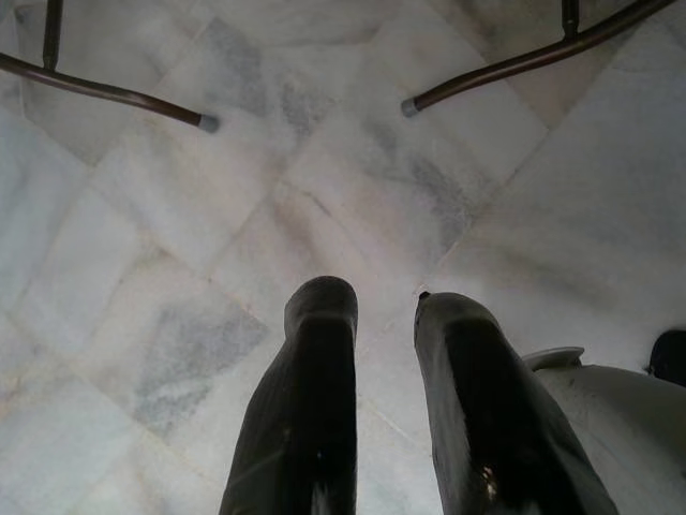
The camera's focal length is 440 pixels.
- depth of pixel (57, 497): 72.0 cm
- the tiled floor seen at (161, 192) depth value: 71.8 cm
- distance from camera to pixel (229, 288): 69.2 cm
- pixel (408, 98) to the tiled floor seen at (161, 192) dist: 42.7 cm
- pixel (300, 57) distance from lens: 70.4 cm
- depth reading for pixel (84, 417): 72.0 cm
